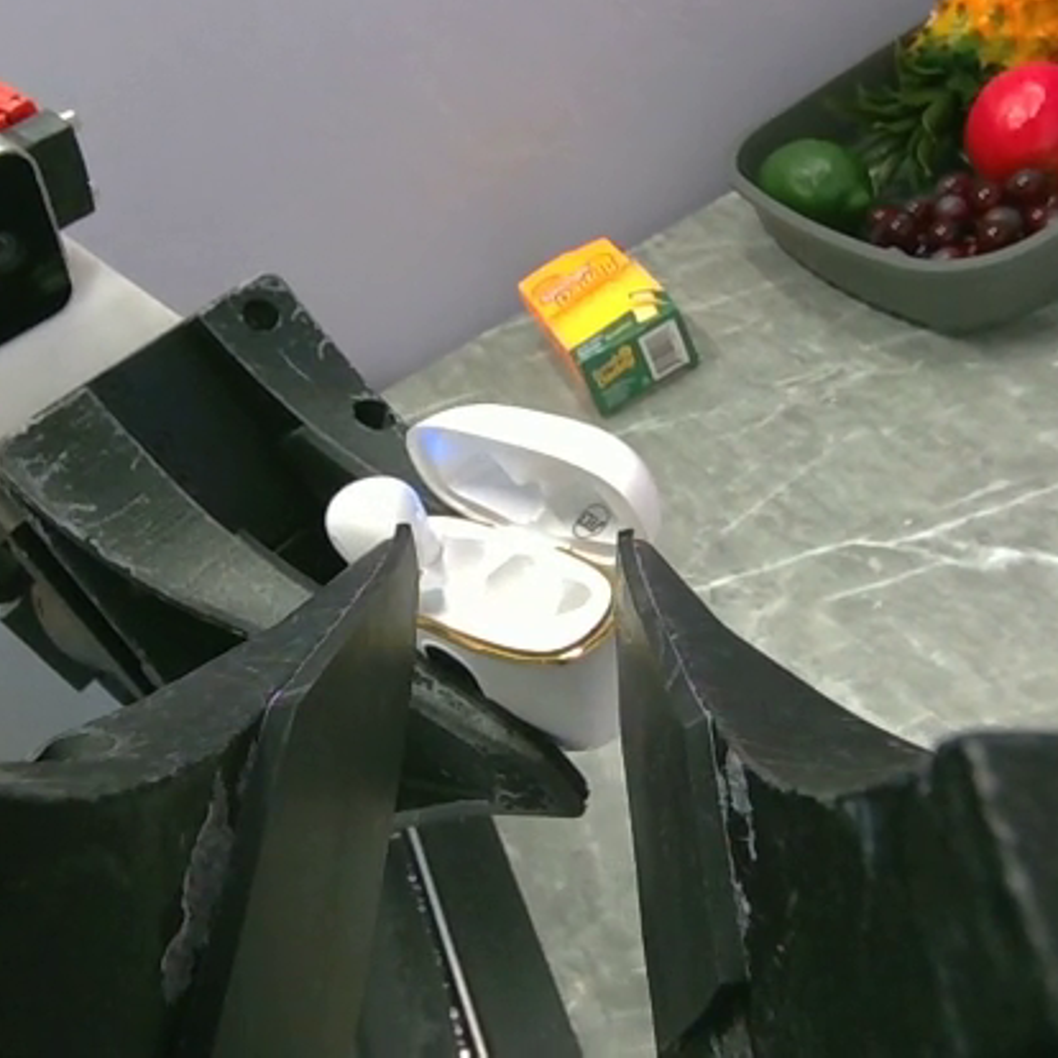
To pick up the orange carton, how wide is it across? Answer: 2.9 inches
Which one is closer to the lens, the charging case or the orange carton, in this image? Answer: the charging case
